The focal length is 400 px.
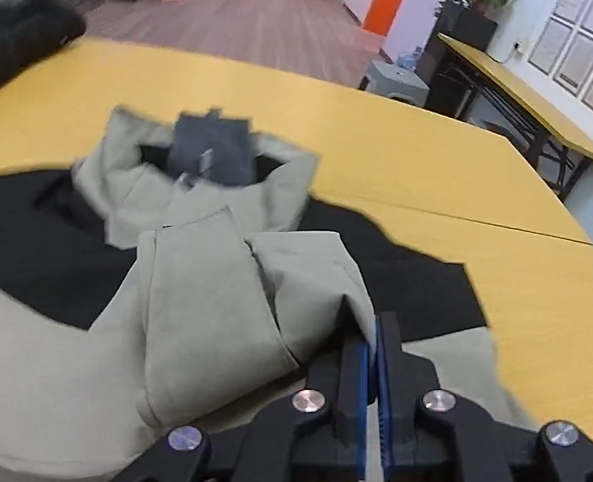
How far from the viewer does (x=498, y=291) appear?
1.337ft

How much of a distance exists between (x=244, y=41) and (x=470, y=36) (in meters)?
1.928

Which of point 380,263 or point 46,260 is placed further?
point 380,263

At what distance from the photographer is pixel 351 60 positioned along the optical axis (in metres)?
3.481

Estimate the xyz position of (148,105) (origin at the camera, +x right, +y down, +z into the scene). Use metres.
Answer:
(-0.213, -0.182, 0.506)

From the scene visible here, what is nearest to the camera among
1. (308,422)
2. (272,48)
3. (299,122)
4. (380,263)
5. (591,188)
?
(308,422)

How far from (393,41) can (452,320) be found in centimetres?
422.4

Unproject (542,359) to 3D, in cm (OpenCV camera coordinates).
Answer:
(25.0, 12.8, 34.1)

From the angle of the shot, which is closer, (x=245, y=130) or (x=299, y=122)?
(x=245, y=130)

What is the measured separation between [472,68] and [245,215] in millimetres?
2137

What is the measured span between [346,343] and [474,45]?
275.8 cm

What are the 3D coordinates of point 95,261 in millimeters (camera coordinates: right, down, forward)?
(-152, 17, 271)

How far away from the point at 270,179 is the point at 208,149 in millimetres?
81

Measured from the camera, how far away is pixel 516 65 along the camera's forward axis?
1.926m

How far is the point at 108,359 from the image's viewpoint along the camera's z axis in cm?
22.5

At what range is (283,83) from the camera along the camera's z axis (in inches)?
26.87

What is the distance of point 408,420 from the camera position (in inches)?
2.78

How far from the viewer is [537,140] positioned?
4.369 feet

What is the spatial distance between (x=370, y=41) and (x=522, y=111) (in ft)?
11.317

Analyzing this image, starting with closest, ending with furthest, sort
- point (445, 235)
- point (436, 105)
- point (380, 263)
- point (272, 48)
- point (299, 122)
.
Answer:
point (380, 263) < point (445, 235) < point (299, 122) < point (436, 105) < point (272, 48)

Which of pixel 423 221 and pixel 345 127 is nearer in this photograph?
pixel 423 221

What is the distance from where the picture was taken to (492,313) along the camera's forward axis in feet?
1.240

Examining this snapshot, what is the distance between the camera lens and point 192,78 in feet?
1.983
